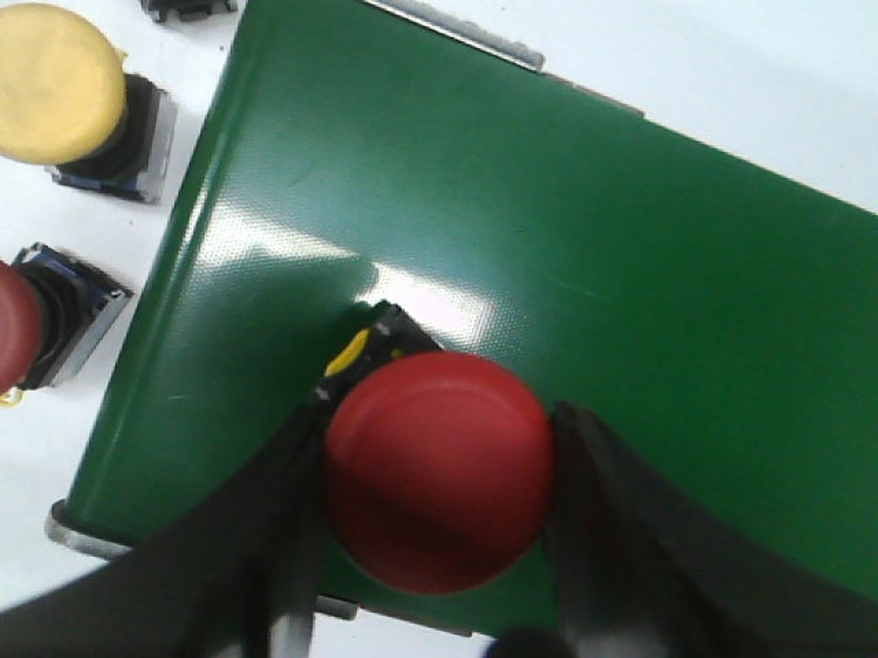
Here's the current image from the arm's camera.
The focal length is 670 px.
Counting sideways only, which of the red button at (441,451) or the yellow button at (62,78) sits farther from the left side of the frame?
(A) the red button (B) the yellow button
(A)
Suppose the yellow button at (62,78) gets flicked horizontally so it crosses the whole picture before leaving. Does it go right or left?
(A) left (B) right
(B)
